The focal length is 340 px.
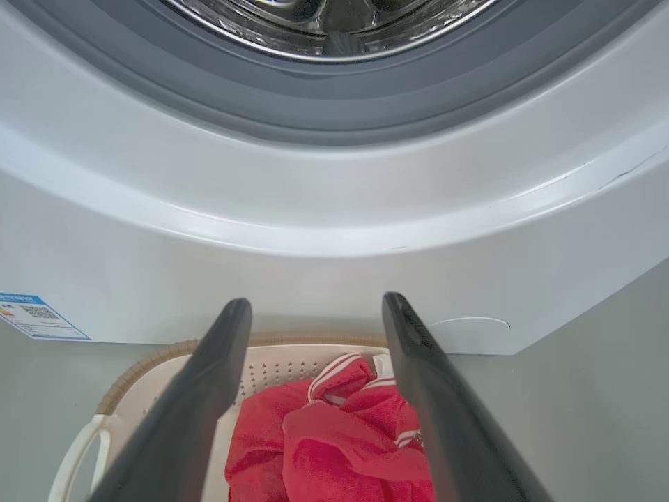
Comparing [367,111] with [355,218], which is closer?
[367,111]

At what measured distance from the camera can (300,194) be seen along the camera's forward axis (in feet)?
0.690

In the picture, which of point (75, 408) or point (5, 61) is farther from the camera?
point (75, 408)

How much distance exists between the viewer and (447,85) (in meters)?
0.155

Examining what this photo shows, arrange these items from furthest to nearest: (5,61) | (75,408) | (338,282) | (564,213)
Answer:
(75,408), (338,282), (564,213), (5,61)

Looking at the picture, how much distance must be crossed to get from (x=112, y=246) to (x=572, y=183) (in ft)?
0.933

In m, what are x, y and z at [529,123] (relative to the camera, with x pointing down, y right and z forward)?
(-0.067, 0.101, 0.176)

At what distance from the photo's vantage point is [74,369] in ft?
1.196

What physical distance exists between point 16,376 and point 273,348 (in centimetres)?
30.4

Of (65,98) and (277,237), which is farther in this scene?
(277,237)

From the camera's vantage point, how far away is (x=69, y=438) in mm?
329

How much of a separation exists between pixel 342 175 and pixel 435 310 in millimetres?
177

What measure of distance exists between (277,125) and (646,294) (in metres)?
0.630

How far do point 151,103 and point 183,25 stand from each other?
0.162 feet

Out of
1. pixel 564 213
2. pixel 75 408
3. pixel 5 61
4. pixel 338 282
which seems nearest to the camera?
pixel 5 61

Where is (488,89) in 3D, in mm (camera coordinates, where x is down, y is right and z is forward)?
(-75, 71, 156)

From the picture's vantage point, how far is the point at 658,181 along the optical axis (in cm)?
18.9

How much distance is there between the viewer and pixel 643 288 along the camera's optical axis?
1.722 feet

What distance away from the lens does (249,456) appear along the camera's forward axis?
0.913ft

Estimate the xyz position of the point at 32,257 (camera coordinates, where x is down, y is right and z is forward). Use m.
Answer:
(0.005, -0.206, 0.222)

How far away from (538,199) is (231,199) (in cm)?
18.6

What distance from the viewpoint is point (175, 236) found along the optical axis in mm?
211

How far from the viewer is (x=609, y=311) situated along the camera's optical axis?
1.621 ft
